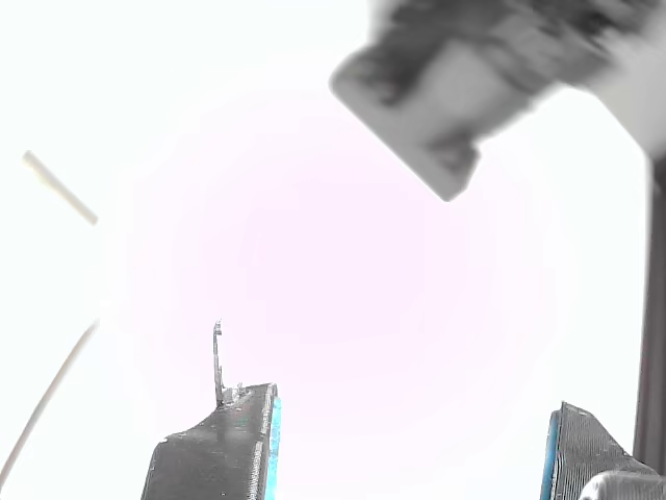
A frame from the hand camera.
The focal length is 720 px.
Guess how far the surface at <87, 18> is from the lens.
399 millimeters
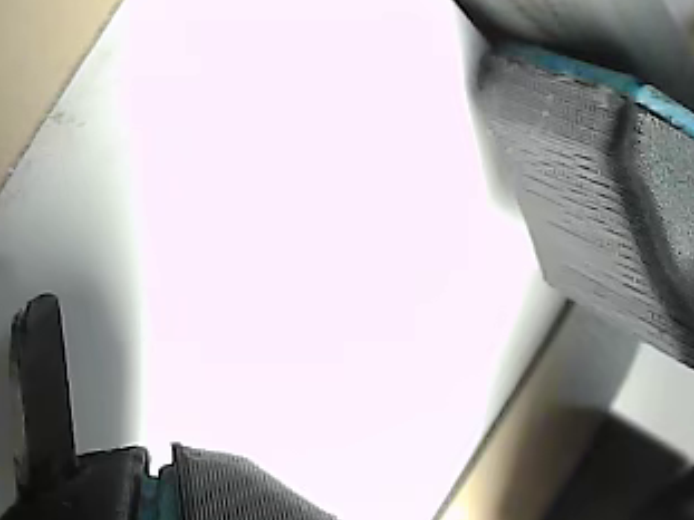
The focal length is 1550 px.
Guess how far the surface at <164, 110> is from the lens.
117 millimeters
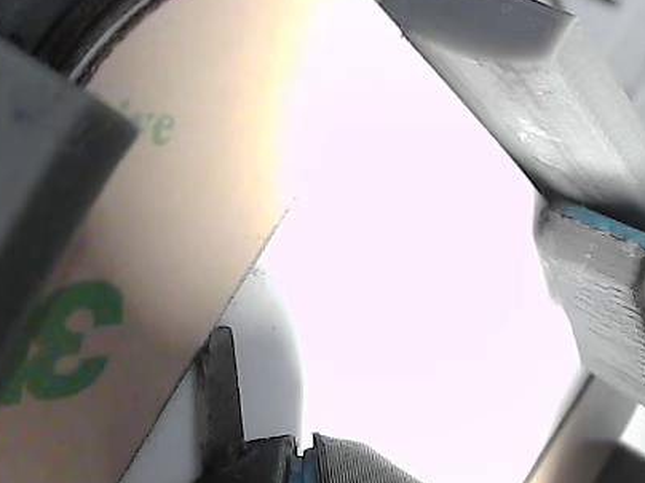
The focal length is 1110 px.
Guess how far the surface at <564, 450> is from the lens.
196 millimeters
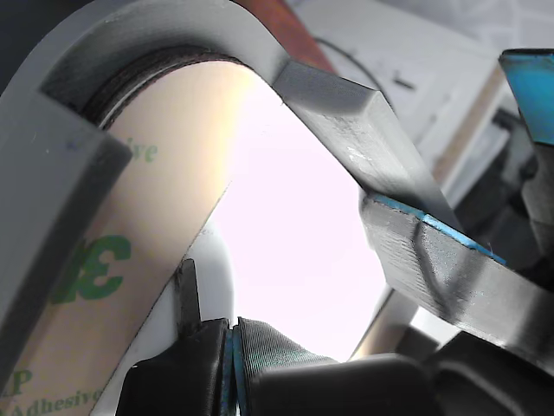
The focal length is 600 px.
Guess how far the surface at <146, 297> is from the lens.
105 millimeters
